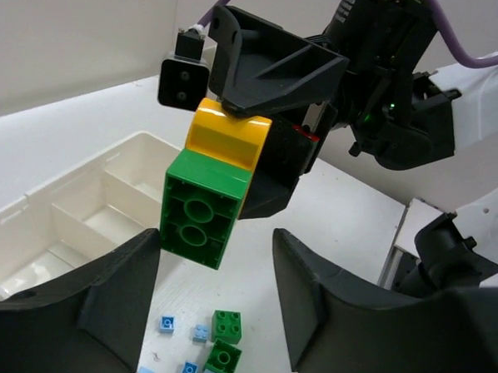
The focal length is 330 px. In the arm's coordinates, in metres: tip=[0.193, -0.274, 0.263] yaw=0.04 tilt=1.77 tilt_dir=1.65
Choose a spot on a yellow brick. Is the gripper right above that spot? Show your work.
Yellow brick: pixel (225, 137)
Spot straight below the gripper: (220, 235)
Gap right in the image ≈ -0.006 m
Gap up in the image ≈ 0.014 m
Image right, in the arm's axes = (cos(yaw), sin(yaw)) = (cos(0.04), sin(0.04)) = (0.999, 0.040)
Image up, in the arm's axes = (-sin(yaw), cos(yaw)) = (-0.040, 0.999)
Move = gap right × image right + gap up × image up = -0.006 × (0.999, 0.040) + 0.014 × (-0.040, 0.999) = (-0.007, 0.014) m
Goal = tip + move = (0.193, -0.274) + (-0.007, 0.014) = (0.186, -0.260) m
Length of the move = √((-0.007)² + 0.014²) = 0.016 m
Lined up (within 0.02 m)? 0.016 < 0.02, so yes
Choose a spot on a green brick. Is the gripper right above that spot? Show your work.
Green brick: pixel (206, 189)
Spot straight below the gripper: (220, 235)
Gap right in the image ≈ -0.011 m
Gap up in the image ≈ -0.007 m (measured in the arm's xy plane; from this camera angle, the point appears above the landing spot)
Image right, in the arm's axes = (cos(yaw), sin(yaw)) = (cos(0.04), sin(0.04)) = (0.999, 0.040)
Image up, in the arm's axes = (-sin(yaw), cos(yaw)) = (-0.040, 0.999)
Move = gap right × image right + gap up × image up = -0.011 × (0.999, 0.040) + (-0.007) × (-0.040, 0.999) = (-0.011, -0.007) m
Goal = tip + move = (0.193, -0.274) + (-0.011, -0.007) = (0.182, -0.281) m
Length of the move = √((-0.011)² + (-0.007)²) = 0.013 m
Lined up (within 0.02 m)? 0.013 < 0.02, so yes
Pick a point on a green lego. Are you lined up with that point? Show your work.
Green lego: pixel (226, 320)
Spot straight below the gripper: (220, 235)
Gap right in the image ≈ 0.046 m
Gap up in the image ≈ 0.098 m (measured in the arm's xy plane; from this camera angle, the point appears below the landing spot)
Image right, in the arm's axes = (cos(yaw), sin(yaw)) = (cos(0.04), sin(0.04)) = (0.999, 0.040)
Image up, in the arm's axes = (-sin(yaw), cos(yaw)) = (-0.040, 0.999)
Move = gap right × image right + gap up × image up = 0.046 × (0.999, 0.040) + 0.098 × (-0.040, 0.999) = (0.042, 0.100) m
Goal = tip + move = (0.193, -0.274) + (0.042, 0.100) = (0.235, -0.174) m
Length of the move = √(0.042² + 0.100²) = 0.108 m
Lined up (within 0.02 m)? 0.108 ≥ 0.02, so no
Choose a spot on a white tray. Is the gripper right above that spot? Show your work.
White tray: pixel (42, 232)
Spot straight below the gripper: (220, 235)
Gap right in the image ≈ -0.187 m
Gap up in the image ≈ 0.172 m
Image right, in the arm's axes = (cos(yaw), sin(yaw)) = (cos(0.04), sin(0.04)) = (0.999, 0.040)
Image up, in the arm's axes = (-sin(yaw), cos(yaw)) = (-0.040, 0.999)
Move = gap right × image right + gap up × image up = -0.187 × (0.999, 0.040) + 0.172 × (-0.040, 0.999) = (-0.194, 0.164) m
Goal = tip + move = (0.193, -0.274) + (-0.194, 0.164) = (-0.001, -0.110) m
Length of the move = √((-0.194)² + 0.164²) = 0.254 m
Lined up (within 0.02 m)? 0.254 ≥ 0.02, so no
